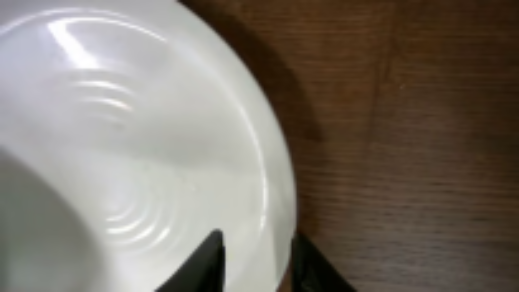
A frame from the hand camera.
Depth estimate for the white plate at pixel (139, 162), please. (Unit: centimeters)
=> 12.2
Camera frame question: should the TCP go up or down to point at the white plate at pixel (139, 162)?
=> up
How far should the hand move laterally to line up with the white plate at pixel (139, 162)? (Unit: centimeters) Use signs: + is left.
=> +5.5
